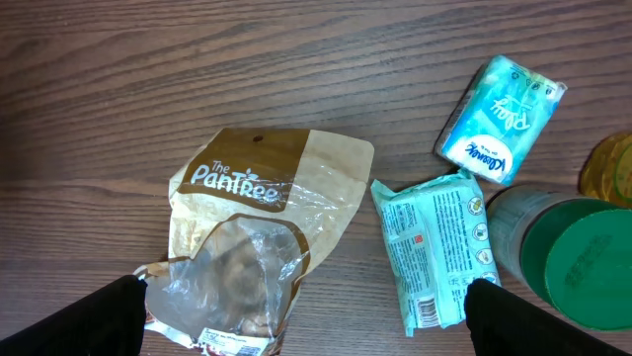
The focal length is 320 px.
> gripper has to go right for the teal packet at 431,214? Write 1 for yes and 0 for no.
1
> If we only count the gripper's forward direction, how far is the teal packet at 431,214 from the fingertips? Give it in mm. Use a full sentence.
In the pointing direction, the distance still to close between the jaws and the teal packet at 431,214 is 119 millimetres.
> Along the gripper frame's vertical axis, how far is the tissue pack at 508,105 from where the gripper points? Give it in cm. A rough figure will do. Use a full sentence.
The up/down move of the end effector in its own frame that lines it up with the tissue pack at 508,105 is 3 centimetres up.
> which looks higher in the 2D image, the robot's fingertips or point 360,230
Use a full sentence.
In the 2D image, point 360,230 appears higher than the robot's fingertips.
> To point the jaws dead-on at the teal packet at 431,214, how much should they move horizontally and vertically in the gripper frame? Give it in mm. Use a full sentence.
To line the gripper up with the teal packet at 431,214 in its own frame, it should move 81 millimetres right and 44 millimetres down.
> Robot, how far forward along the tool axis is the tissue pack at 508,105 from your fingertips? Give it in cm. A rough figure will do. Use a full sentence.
Moving straight along its axis, the tool tip reaches the level of the tissue pack at 508,105 after 14 centimetres.
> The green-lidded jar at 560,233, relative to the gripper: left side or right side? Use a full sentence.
To grasp the green-lidded jar at 560,233, the jaws have to slide right.
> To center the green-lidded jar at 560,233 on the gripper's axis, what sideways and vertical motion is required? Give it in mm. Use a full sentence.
The sideways and vertical offset from the gripper's axis to the green-lidded jar at 560,233 is 127 millimetres right and 23 millimetres down.
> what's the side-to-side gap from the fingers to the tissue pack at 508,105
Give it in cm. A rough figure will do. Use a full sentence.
Centering the tool tip on the tissue pack at 508,105 calls for a sideways translation of 13 centimetres right.
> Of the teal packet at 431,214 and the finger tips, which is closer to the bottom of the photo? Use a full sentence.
The finger tips are closer to the bottom edge than the teal packet at 431,214.
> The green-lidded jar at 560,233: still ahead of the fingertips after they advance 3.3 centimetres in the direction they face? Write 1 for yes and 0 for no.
1
